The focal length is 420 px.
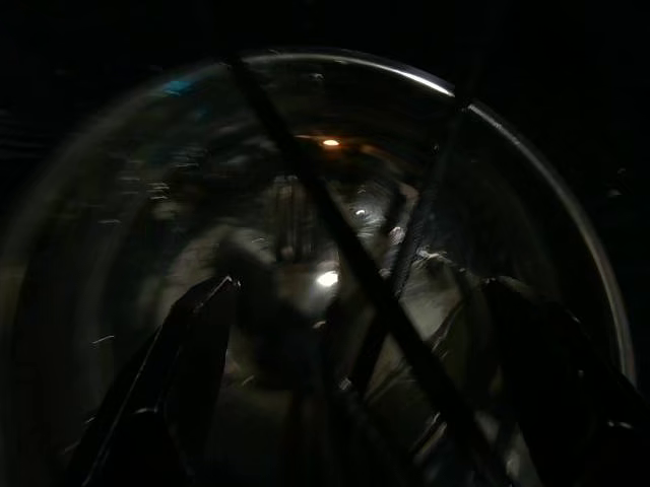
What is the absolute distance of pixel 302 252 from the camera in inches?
6.26

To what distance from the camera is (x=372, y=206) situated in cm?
16.4

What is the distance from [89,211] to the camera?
13.9cm

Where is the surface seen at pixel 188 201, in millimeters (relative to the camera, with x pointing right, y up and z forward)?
(-55, 16, 165)

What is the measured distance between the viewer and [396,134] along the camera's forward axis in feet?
0.526

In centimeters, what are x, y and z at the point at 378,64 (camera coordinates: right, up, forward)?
(2.1, 7.1, 16.3)

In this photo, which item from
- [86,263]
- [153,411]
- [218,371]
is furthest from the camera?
[86,263]

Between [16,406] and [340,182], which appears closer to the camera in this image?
[16,406]

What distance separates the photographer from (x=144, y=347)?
78 millimetres

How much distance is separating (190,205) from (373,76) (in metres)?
0.087

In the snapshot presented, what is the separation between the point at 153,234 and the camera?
0.519 feet

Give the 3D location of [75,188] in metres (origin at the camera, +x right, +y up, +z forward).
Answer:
(-0.091, 0.019, 0.150)

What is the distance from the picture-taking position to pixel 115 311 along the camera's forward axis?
0.467 feet

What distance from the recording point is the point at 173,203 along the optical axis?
0.534ft

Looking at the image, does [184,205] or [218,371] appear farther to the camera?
[184,205]

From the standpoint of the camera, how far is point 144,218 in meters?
0.156

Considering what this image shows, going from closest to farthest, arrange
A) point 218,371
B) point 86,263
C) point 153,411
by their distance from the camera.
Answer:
point 153,411, point 218,371, point 86,263

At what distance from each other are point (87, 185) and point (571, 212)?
0.543ft

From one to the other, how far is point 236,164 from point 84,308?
0.075m

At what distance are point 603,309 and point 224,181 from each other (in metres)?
0.144

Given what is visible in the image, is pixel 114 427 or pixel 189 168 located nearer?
pixel 114 427

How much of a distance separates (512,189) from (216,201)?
0.374 feet

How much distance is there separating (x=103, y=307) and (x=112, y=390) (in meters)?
0.076
